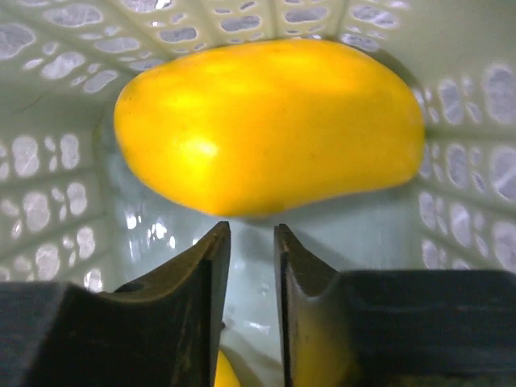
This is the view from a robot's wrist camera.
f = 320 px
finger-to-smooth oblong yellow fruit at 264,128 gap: 0.06 m.
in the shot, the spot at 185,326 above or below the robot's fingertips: Below.
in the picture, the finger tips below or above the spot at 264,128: Below.
